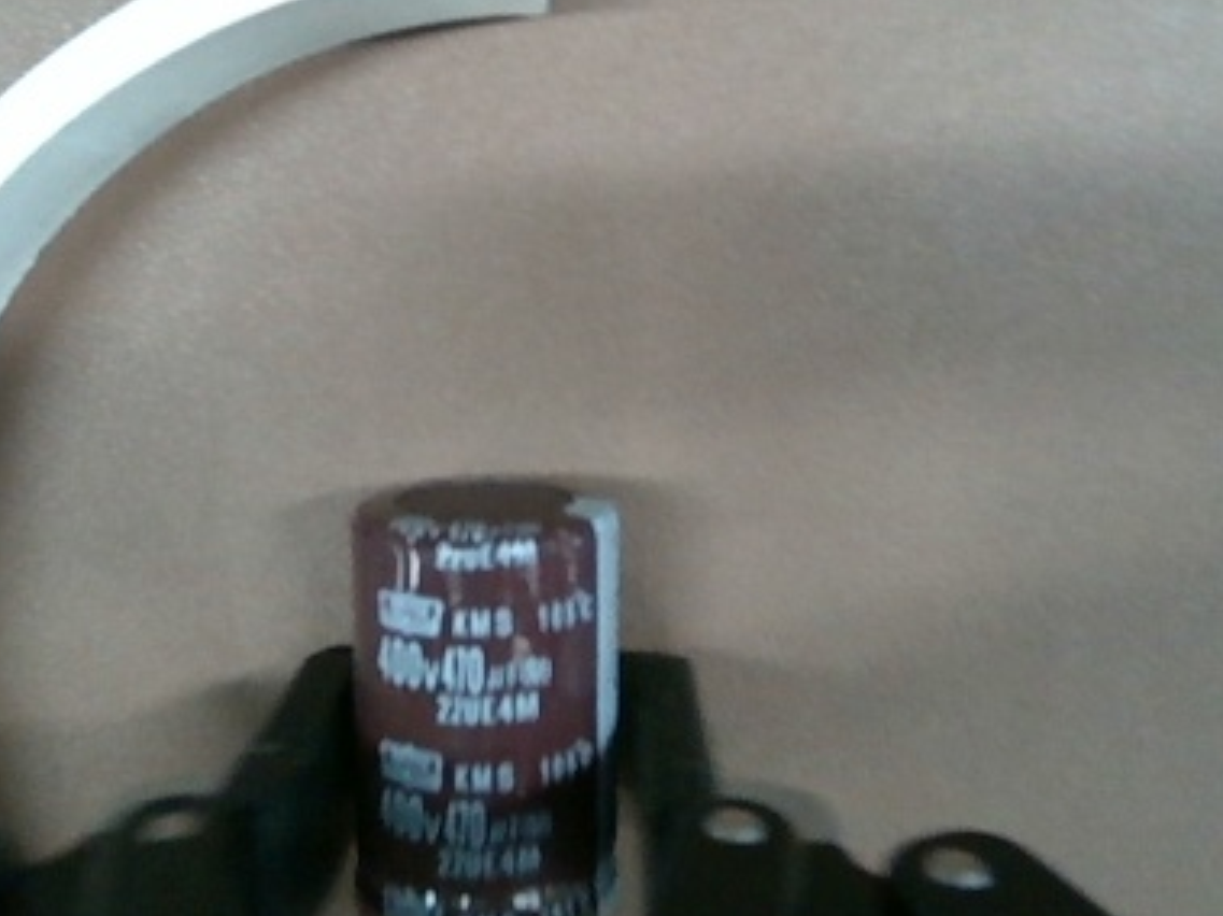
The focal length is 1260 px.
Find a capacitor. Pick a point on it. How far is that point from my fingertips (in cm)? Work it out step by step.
Where the fingertips would meet: at (486, 770), depth ≈ 16.4 cm
Capacitor: at (485, 575), depth ≈ 12.8 cm
Ahead = object depth − fingertip depth = 12.8 − 16.4 = -3.6 cm
Right of the fingertips ≈ 0.2 cm
Down from the fingertips ≈ -3.4 cm
Straight-line distance = √(ahead² + right² + down²) = √((-3.6)² + 0.2² + (-3.4)²) = 5.0 cm
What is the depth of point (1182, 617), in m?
0.159
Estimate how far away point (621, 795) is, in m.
0.153
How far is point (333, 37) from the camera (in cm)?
14.5
